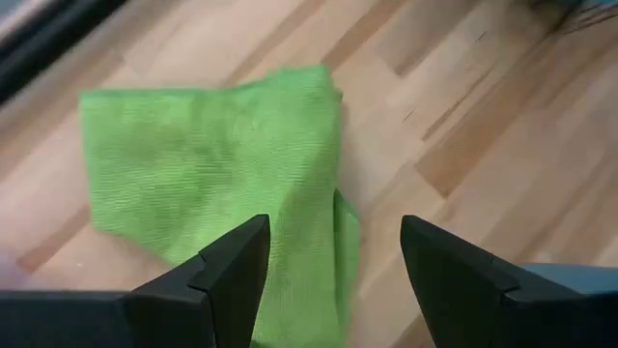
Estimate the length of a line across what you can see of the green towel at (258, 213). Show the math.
True span ≈ 16.5 cm
Edges: (106, 231), (345, 204)
Apparent span = √((345 - 106)² + (231 - 204)²) = 241 px
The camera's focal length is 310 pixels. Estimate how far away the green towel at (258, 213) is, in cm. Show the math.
Depth = focal length × true span / apparent span = 310 × 16.5 / 241 = 21.2 cm
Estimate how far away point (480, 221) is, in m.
0.25
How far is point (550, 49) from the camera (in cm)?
27.4
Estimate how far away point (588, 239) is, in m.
0.26
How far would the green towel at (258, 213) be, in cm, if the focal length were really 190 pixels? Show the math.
Depth = focal length × true span / apparent span = 190 × 16.5 / 241 = 13.0 cm
